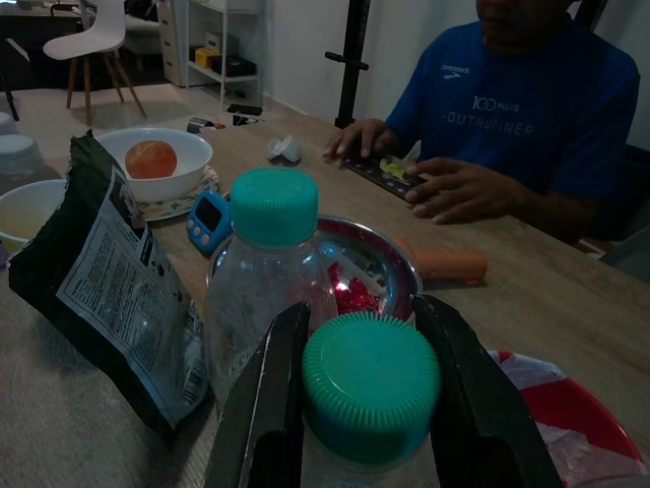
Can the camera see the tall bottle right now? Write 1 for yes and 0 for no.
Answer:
1
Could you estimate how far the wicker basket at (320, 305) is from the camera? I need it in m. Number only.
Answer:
Wicker basket not visible
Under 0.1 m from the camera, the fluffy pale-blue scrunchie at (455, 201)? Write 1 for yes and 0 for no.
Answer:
Not in frame
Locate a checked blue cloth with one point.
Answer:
No checked blue cloth in view
